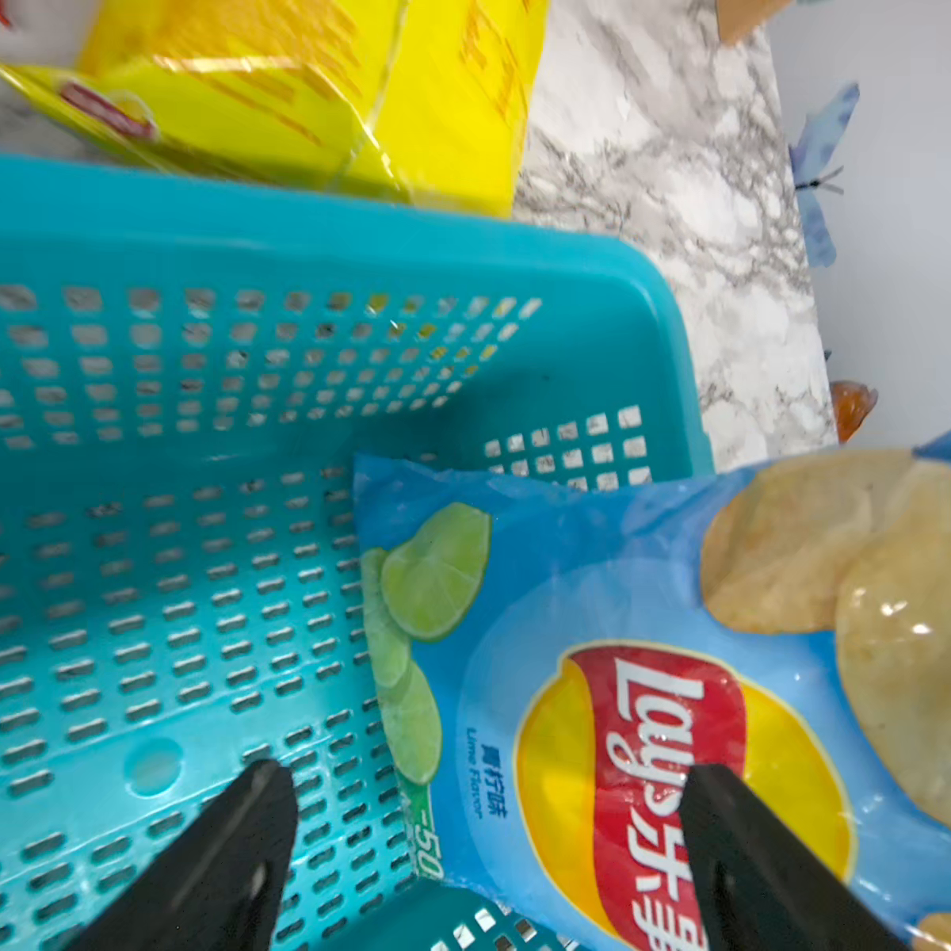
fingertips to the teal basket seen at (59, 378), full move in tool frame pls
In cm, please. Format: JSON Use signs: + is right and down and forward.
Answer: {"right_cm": -10.2, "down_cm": -5.2, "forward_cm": 6.2}
